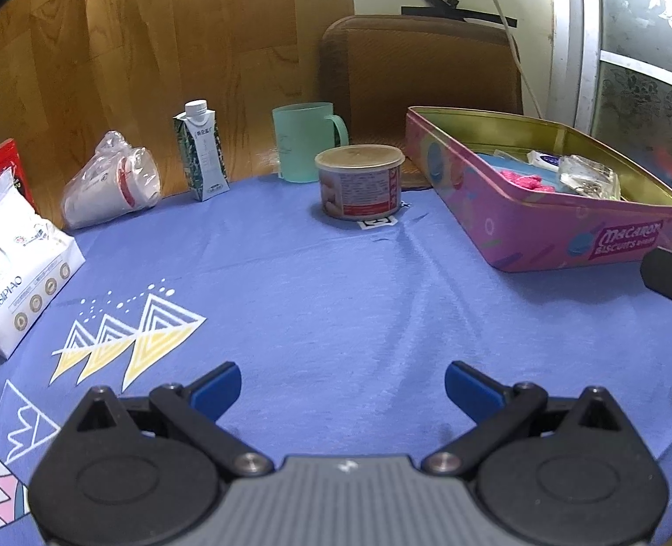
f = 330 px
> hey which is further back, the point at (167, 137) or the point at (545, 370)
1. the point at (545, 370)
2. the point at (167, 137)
2. the point at (167, 137)
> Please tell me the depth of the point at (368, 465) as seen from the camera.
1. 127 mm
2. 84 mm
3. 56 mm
3. 56 mm
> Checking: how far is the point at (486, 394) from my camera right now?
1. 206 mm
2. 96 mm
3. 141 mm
2. 96 mm
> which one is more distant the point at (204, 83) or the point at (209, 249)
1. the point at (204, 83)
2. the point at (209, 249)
1. the point at (204, 83)
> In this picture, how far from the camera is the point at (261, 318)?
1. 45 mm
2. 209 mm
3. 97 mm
2. 209 mm
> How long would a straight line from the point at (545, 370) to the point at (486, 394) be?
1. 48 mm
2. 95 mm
2. 95 mm
